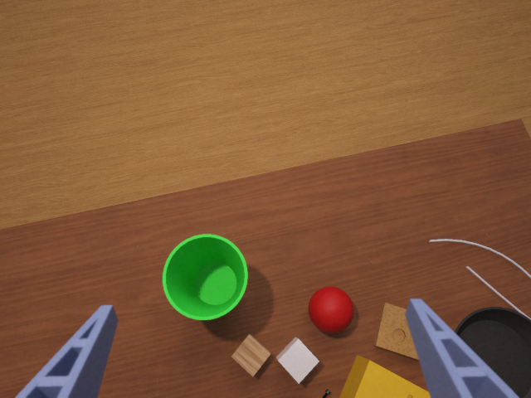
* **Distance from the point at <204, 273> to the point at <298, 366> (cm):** 16
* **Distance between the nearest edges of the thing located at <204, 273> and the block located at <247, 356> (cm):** 4
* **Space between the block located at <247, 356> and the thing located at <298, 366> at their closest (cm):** 1
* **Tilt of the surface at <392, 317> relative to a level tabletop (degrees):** 0
